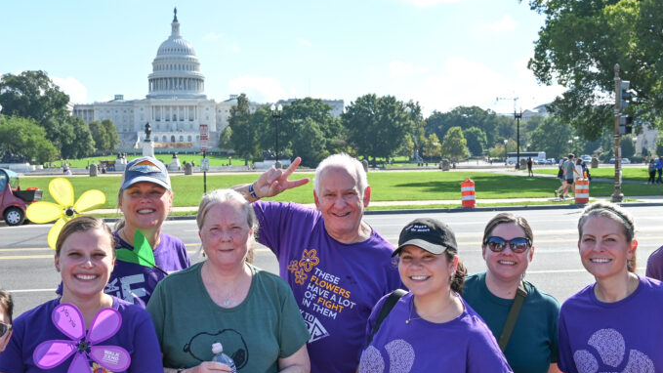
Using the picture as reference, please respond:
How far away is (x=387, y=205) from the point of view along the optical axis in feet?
76.3

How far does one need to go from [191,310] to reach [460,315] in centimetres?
104

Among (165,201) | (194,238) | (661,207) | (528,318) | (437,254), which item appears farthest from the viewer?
(661,207)

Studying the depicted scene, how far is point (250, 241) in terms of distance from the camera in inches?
120

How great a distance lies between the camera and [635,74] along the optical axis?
39631mm

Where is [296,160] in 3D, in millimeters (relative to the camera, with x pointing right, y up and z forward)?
(-182, 132, 3517)

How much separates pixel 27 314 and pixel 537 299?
210 centimetres

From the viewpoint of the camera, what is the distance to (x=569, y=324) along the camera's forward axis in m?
2.70

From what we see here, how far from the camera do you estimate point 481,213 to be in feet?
67.7

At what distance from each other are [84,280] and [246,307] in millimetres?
624

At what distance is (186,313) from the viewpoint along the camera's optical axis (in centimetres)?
268

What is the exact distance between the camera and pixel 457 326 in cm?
237

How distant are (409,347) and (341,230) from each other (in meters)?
0.88

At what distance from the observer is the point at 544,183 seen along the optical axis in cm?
3741

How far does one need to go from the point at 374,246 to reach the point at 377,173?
5778cm

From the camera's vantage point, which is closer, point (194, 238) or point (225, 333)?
point (225, 333)

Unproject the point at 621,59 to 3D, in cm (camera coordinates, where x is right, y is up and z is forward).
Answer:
(1611, 707, 3833)

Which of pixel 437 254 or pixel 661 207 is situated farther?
pixel 661 207

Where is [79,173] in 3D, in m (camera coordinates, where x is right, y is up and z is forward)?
(-26.49, 1.37, 71.35)

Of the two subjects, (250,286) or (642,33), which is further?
(642,33)

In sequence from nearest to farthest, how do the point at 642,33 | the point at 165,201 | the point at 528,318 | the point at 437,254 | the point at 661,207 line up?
the point at 437,254, the point at 528,318, the point at 165,201, the point at 661,207, the point at 642,33

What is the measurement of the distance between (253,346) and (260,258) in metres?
9.85

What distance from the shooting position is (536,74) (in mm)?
47798
